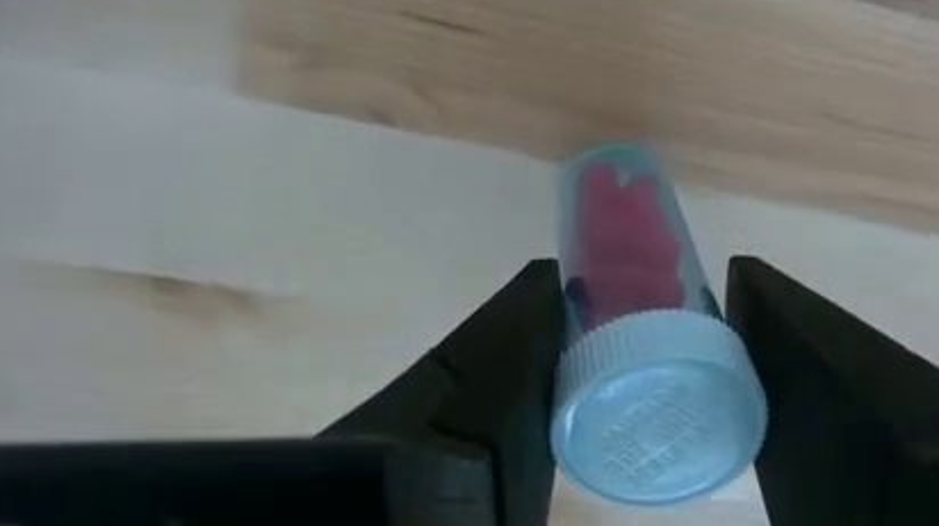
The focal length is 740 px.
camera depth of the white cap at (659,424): 8.1 cm
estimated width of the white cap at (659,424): 2.3 cm
